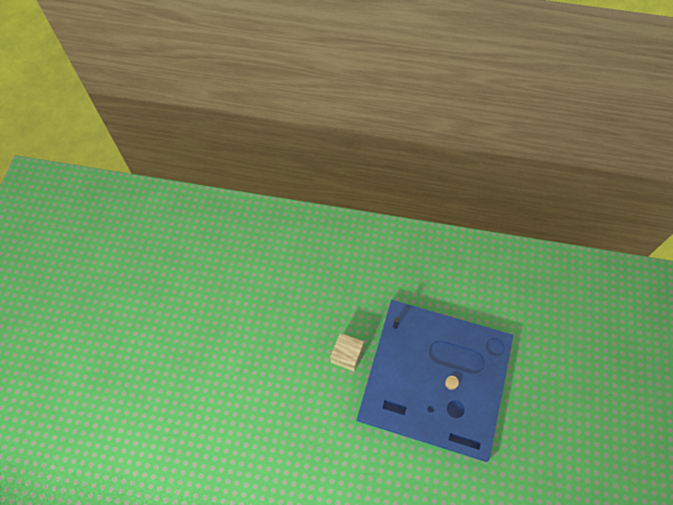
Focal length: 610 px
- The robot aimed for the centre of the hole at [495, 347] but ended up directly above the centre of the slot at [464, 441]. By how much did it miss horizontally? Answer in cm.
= 14.6
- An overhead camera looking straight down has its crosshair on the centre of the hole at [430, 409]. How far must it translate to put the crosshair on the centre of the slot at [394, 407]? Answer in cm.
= 5.1
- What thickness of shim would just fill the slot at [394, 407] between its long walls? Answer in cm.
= 1.3
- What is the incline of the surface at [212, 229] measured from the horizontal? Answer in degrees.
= 0
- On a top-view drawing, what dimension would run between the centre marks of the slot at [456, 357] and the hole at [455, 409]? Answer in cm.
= 7.6
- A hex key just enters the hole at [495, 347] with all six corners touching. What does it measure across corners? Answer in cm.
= 2.7
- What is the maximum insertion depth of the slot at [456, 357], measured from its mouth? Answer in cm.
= 0.5
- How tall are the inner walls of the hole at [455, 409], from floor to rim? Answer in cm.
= 1.4
